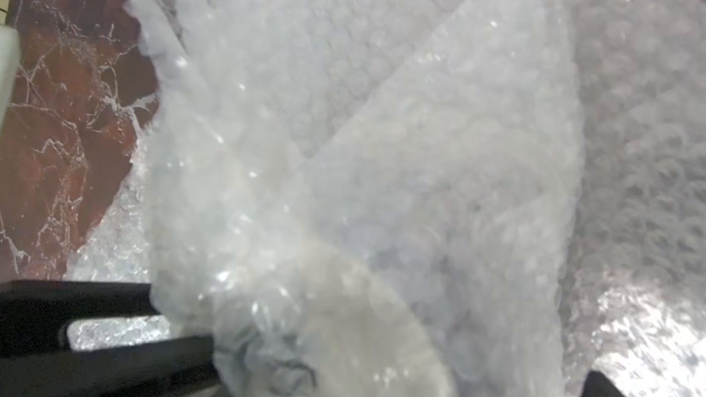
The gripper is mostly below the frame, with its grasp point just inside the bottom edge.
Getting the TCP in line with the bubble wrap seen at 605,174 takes 0.068 m right and 0.007 m up.
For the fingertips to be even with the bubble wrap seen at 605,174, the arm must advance 0.076 m.
